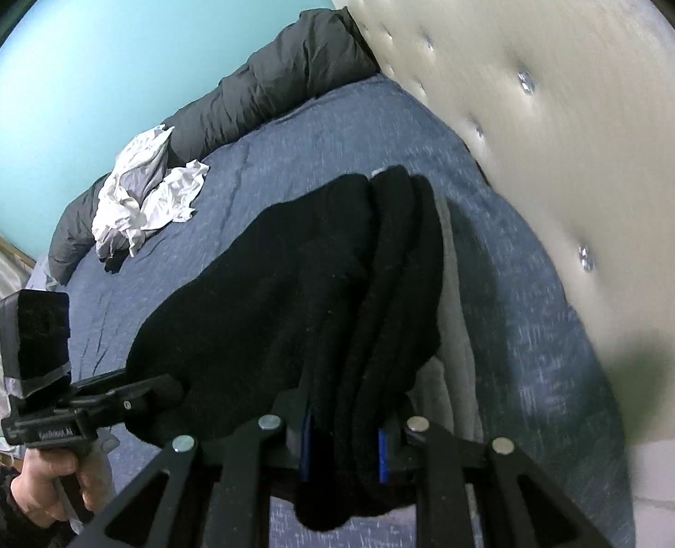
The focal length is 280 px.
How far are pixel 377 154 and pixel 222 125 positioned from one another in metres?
0.588

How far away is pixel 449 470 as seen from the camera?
0.052 meters

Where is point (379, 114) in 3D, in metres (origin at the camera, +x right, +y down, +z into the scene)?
(0.078, -0.306, 0.475)

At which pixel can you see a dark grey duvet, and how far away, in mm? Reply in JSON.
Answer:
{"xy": [274, 89], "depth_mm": 634}

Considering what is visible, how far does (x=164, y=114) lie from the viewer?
0.927 metres

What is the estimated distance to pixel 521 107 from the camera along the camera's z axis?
15.8 centimetres

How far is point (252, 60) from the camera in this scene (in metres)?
0.635

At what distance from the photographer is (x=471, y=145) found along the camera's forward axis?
302 millimetres

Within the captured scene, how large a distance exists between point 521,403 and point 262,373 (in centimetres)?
17.2

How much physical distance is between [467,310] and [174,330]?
8.96 inches

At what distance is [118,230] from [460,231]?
84.3 centimetres

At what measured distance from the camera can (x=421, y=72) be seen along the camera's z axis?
34.7 centimetres

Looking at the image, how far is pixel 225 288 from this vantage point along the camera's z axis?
19.4 centimetres

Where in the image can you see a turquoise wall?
(114, 52)

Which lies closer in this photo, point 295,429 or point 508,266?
point 295,429

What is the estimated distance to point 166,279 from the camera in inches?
19.91

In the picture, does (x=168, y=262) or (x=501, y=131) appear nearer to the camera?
(x=501, y=131)

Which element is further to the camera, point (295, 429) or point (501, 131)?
point (501, 131)

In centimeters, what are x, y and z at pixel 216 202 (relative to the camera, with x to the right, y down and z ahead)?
(-27.4, -16.6, 58.7)
